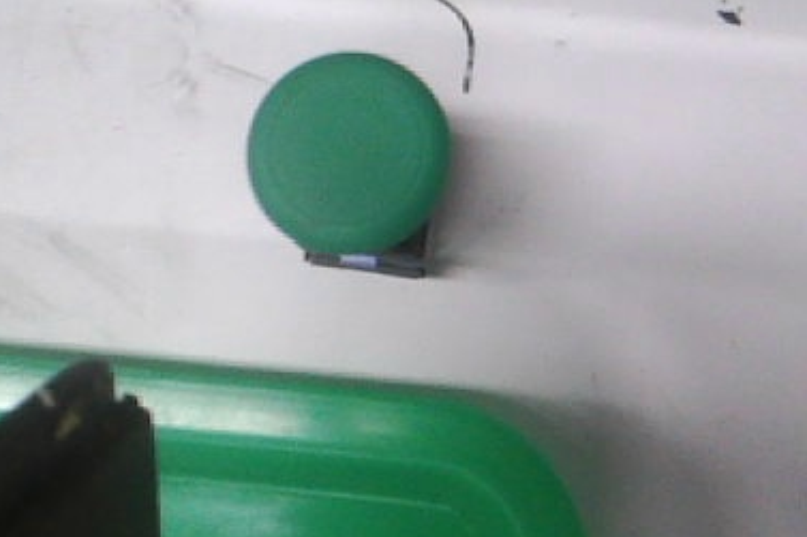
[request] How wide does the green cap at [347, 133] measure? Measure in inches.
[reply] 1.5 inches
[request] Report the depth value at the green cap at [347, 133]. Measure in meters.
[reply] 0.196 meters
